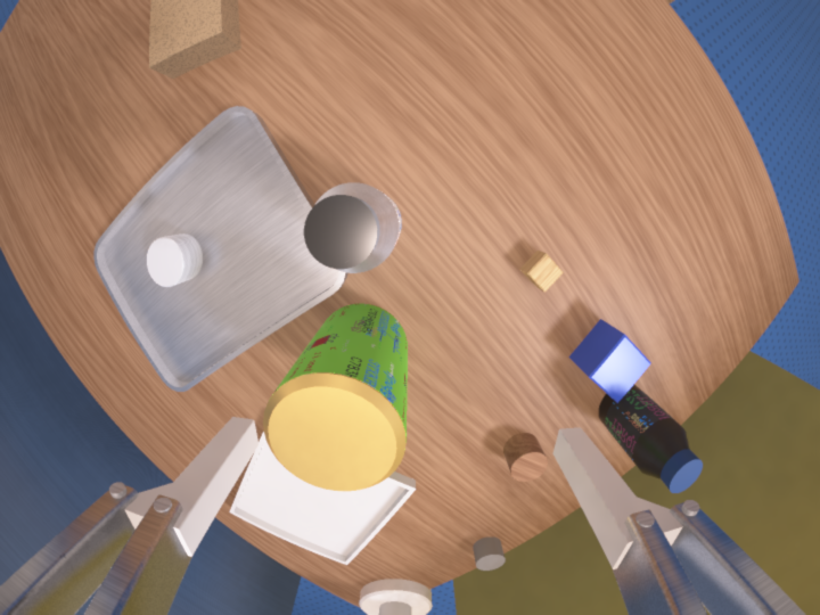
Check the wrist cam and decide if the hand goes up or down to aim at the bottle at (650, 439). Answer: down
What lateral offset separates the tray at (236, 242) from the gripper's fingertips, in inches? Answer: left by 5.0
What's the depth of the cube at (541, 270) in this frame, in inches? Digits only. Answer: 9.1
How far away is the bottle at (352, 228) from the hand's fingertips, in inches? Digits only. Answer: 3.3
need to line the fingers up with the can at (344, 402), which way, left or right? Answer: left
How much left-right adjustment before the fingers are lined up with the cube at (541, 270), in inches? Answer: right by 3.5
